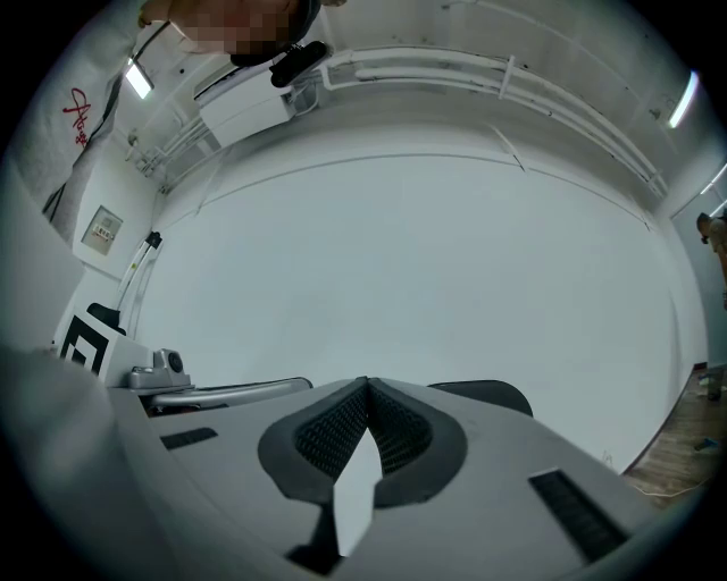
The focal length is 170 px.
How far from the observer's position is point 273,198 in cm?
86.5

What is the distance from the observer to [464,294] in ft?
1.77

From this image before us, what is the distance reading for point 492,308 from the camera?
1.672ft

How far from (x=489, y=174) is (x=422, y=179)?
0.42 meters

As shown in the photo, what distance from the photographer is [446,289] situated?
21.86 inches

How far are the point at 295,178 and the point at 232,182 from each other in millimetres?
748

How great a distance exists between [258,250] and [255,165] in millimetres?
1035

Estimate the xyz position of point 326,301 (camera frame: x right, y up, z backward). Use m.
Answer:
(-0.138, -0.039, -0.600)

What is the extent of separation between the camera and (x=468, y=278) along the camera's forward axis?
21.94 inches

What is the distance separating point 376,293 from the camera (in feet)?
1.92

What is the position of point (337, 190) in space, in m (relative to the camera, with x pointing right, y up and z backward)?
(-0.140, 0.511, -0.796)

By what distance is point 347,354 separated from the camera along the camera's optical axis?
0.53 m

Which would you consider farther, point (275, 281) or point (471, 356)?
point (275, 281)

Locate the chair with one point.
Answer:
(487, 393)

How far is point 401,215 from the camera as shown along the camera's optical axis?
689mm

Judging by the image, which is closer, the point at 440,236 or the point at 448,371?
the point at 448,371

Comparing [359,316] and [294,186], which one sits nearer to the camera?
[359,316]

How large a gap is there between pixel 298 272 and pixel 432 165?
0.90 metres
